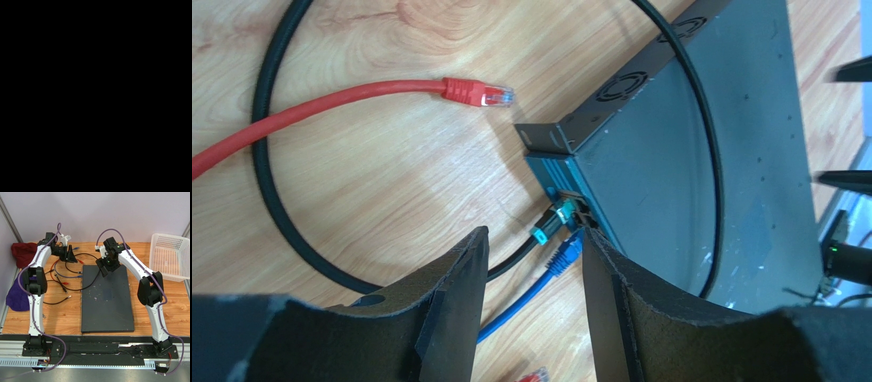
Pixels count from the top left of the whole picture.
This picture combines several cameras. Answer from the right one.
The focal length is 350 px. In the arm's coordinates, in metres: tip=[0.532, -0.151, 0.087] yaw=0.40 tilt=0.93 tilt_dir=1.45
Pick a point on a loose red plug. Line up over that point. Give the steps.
Loose red plug: pixel (480, 93)
Where the gripper would land: (470, 215)
Gap right in the picture ~ 0.000 m
Gap up in the picture ~ 0.069 m
Picture right, in the arm's axes = (cos(yaw), sin(yaw)) = (cos(0.40), sin(0.40)) = (0.921, 0.389)
Picture up, in the arm's axes = (-sin(yaw), cos(yaw)) = (-0.389, 0.921)
Move = gap right * picture right + gap up * picture up = 0.000 * (0.921, 0.389) + 0.069 * (-0.389, 0.921) = (-0.027, 0.064) m
Goal = tip + move = (0.532, -0.151) + (-0.027, 0.064) = (0.505, -0.087) m
Distance to move = sqrt((-0.027)**2 + 0.064**2) = 0.069 m
Lined up already (within 0.02 m)? 0.069 >= 0.02, so no
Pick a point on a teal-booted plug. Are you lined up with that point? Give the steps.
Teal-booted plug: pixel (555, 221)
Where the gripper would land: (470, 215)
Gap right in the picture ~ 0.050 m
Gap up in the picture ~ -0.006 m
Picture right, in the arm's axes = (cos(yaw), sin(yaw)) = (cos(0.40), sin(0.40)) = (0.921, 0.389)
Picture up, in the arm's axes = (-sin(yaw), cos(yaw)) = (-0.389, 0.921)
Move = gap right * picture right + gap up * picture up = 0.050 * (0.921, 0.389) + (-0.006) * (-0.389, 0.921) = (0.048, 0.014) m
Goal = tip + move = (0.532, -0.151) + (0.048, 0.014) = (0.580, -0.137) m
Distance to move = sqrt(0.048**2 + 0.014**2) = 0.050 m
Lined up (within 0.02 m)? 0.050 >= 0.02, so no
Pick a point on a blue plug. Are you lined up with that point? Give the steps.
Blue plug: pixel (565, 256)
Where the gripper would land: (470, 215)
Gap right in the picture ~ 0.062 m
Gap up in the picture ~ -0.031 m
Picture right, in the arm's axes = (cos(yaw), sin(yaw)) = (cos(0.40), sin(0.40)) = (0.921, 0.389)
Picture up, in the arm's axes = (-sin(yaw), cos(yaw)) = (-0.389, 0.921)
Move = gap right * picture right + gap up * picture up = 0.062 * (0.921, 0.389) + (-0.031) * (-0.389, 0.921) = (0.069, -0.004) m
Goal = tip + move = (0.532, -0.151) + (0.069, -0.004) = (0.601, -0.155) m
Distance to move = sqrt(0.069**2 + (-0.004)**2) = 0.069 m
Lined up (within 0.02 m)? 0.069 >= 0.02, so no
